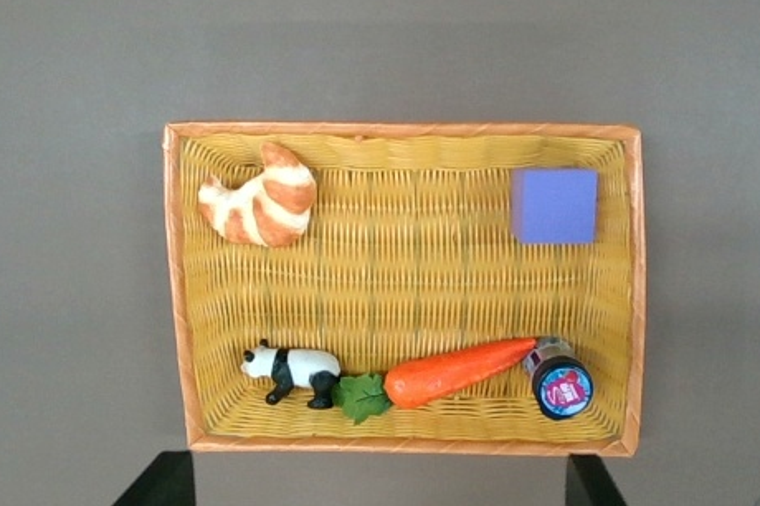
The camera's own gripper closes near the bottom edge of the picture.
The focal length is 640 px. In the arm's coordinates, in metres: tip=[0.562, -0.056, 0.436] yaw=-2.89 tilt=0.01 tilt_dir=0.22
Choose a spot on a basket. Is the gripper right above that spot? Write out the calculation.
Basket: at (408, 267)
Going straight down, the gripper lands at: (415, 276)
Gap right in the image ≈ -0.006 m
Gap up in the image ≈ 0.009 m
Image right, in the arm's axes = (cos(yaw), sin(yaw)) = (cos(-2.89), sin(-2.89)) = (-0.969, -0.249)
Image up, in the arm's axes = (-sin(yaw), cos(yaw)) = (0.249, -0.969)
Move = gap right × image right + gap up × image up = -0.006 × (-0.969, -0.249) + 0.009 × (0.249, -0.969) = (0.008, -0.007) m
New position = tip + move = (0.562, -0.056) + (0.008, -0.007) = (0.570, -0.063) m
Distance to move = √(0.008² + (-0.007)²) = 0.011 m
Lined up (within 0.02 m)? 0.011 < 0.02, so yes
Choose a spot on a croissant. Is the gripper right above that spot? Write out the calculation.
Croissant: at (266, 210)
Going straight down, the gripper lands at: (415, 276)
Gap right in the image ≈ -0.125 m
Gap up in the image ≈ 0.065 m
Image right, in the arm's axes = (cos(yaw), sin(yaw)) = (cos(-2.89), sin(-2.89)) = (-0.969, -0.249)
Image up, in the arm's axes = (-sin(yaw), cos(yaw)) = (0.249, -0.969)
Move = gap right × image right + gap up × image up = -0.125 × (-0.969, -0.249) + 0.065 × (0.249, -0.969) = (0.137, -0.032) m
New position = tip + move = (0.562, -0.056) + (0.137, -0.032) = (0.699, -0.088) m
Distance to move = √(0.137² + (-0.032)²) = 0.141 m
Lined up (within 0.02 m)? 0.141 ≥ 0.02, so no
